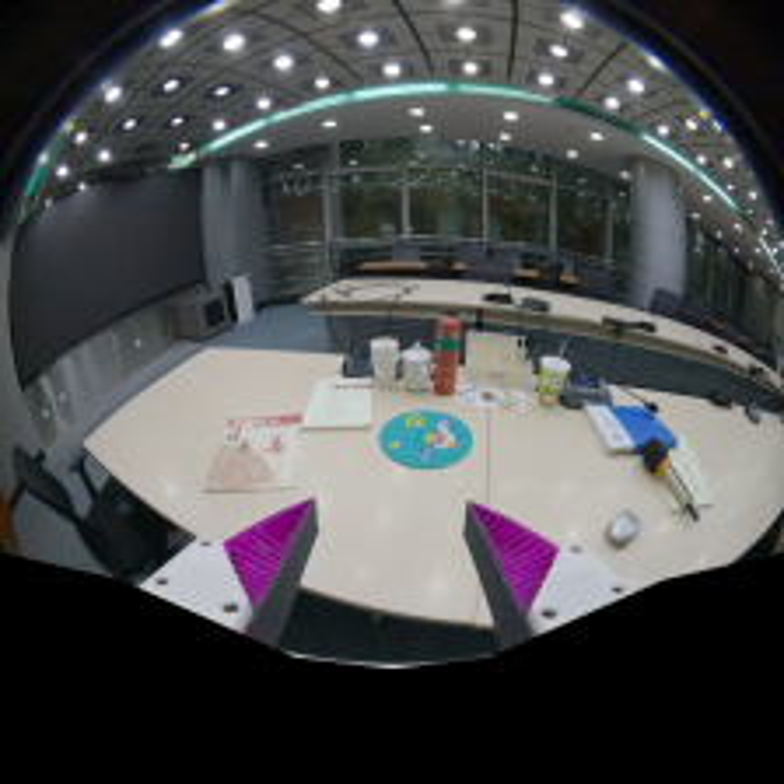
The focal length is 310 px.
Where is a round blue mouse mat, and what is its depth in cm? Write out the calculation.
Pixel: (425, 439)
Opposite edges: (379, 439), (470, 439)
Span in pixels = 470 - 379 = 91 px
Physical span ≈ 21.8 cm
Depth = focal length * physical span / span in pixels = 310 * 21.8 / 91 = 74.3 cm
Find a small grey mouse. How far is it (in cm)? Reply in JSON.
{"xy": [624, 530], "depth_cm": 39.3}
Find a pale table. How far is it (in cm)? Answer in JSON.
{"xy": [386, 509], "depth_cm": 54.0}
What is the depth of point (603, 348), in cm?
201.8
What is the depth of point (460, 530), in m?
0.490
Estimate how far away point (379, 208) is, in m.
4.693
